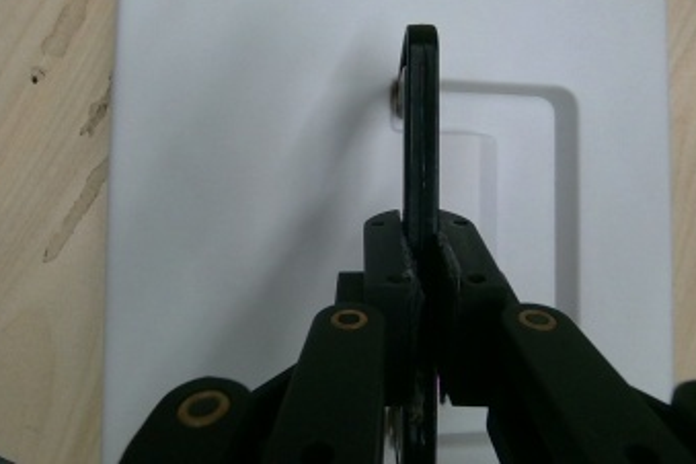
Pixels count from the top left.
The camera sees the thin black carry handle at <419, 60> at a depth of 0.09 m.
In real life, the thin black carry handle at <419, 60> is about 0.05 m long.
